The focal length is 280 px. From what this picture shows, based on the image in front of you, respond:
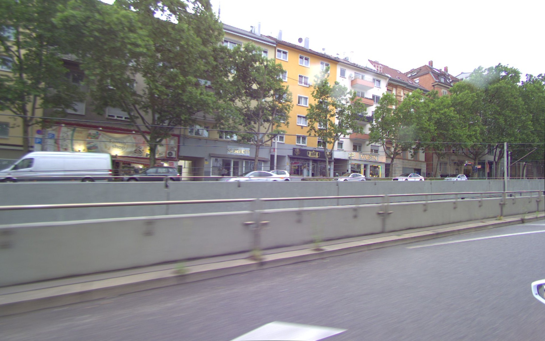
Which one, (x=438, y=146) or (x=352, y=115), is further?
(x=438, y=146)

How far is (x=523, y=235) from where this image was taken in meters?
6.99

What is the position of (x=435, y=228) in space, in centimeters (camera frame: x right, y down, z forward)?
(408, 135, 711)

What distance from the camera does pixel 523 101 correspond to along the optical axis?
46330mm

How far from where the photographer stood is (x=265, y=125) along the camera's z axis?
37.4m

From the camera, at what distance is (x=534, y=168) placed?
7570cm

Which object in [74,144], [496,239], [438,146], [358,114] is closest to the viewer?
[496,239]

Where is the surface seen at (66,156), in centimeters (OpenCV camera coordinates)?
(-1490, -110, 1999)

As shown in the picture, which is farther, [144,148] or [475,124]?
[475,124]

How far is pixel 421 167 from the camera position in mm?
52965

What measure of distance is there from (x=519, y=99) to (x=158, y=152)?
54035mm

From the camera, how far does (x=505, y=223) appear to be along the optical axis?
8.64 metres

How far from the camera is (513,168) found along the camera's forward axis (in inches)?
2764

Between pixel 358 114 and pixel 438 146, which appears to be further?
pixel 438 146

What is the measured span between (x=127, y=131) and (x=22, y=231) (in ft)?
70.9

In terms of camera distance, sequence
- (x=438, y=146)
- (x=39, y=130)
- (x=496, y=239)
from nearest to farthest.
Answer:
(x=496, y=239), (x=39, y=130), (x=438, y=146)

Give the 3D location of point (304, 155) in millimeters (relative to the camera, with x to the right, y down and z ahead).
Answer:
(4238, -2302, 39582)

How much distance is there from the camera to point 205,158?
110 ft

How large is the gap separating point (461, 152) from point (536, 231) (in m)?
59.7

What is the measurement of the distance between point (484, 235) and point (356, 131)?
37.9 meters

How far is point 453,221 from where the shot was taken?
8.13 meters

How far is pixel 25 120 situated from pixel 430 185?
1271 inches

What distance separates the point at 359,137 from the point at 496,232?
39.0 m
